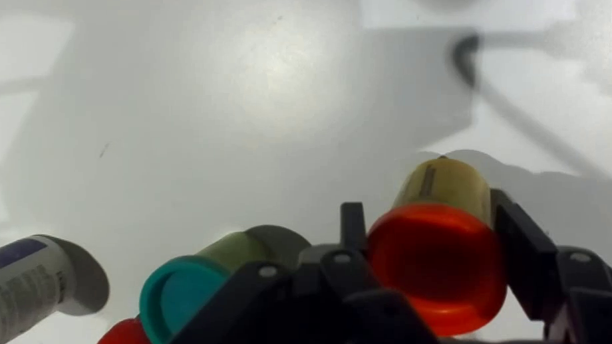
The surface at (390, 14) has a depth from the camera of 8.5 in.
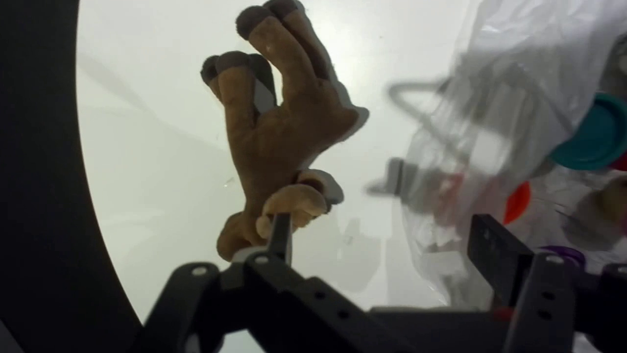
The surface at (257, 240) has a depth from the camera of 12.5 in.
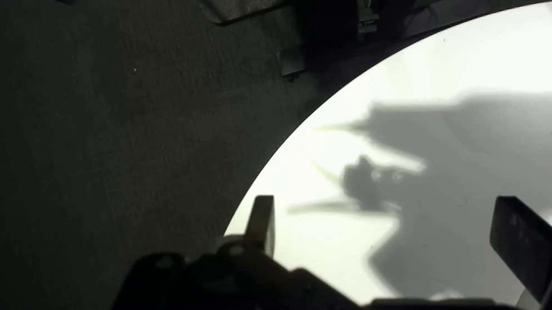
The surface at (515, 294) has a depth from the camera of 18.5 in.
